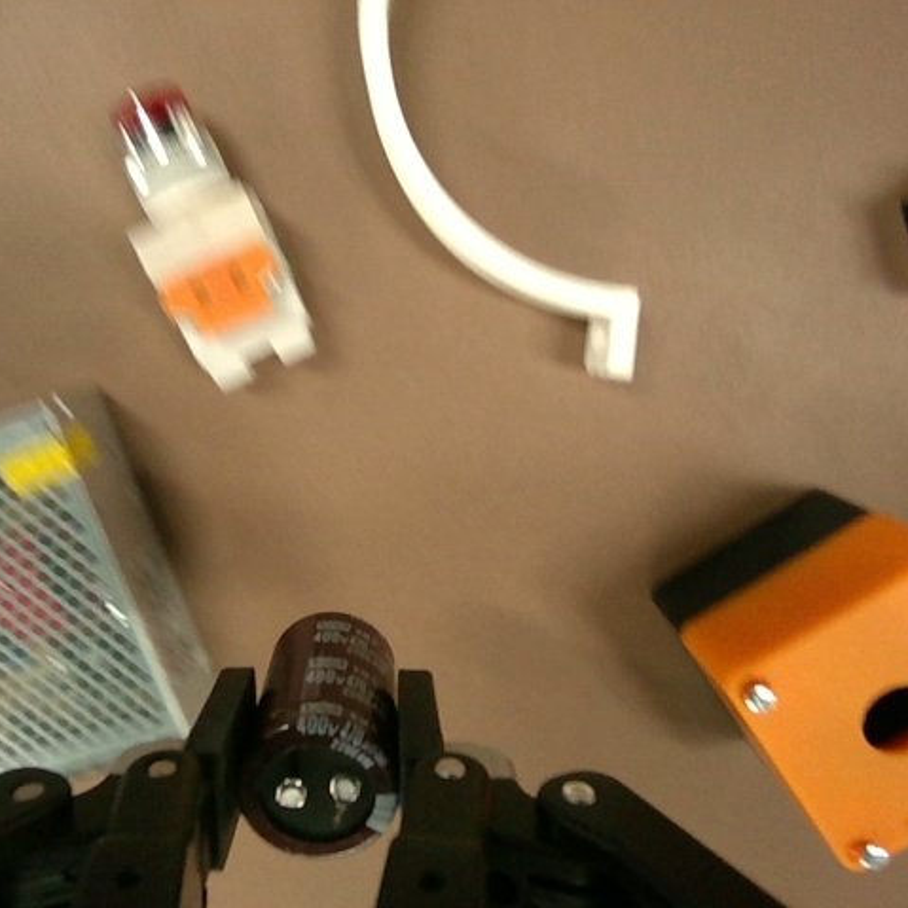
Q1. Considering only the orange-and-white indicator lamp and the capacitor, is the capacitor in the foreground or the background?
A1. The foreground

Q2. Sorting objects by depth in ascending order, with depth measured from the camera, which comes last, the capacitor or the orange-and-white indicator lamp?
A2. The orange-and-white indicator lamp

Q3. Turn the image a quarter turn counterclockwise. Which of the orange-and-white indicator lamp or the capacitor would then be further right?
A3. The capacitor

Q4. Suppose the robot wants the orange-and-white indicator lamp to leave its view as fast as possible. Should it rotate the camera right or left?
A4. Right

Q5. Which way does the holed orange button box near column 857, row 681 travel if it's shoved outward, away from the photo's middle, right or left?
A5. Right

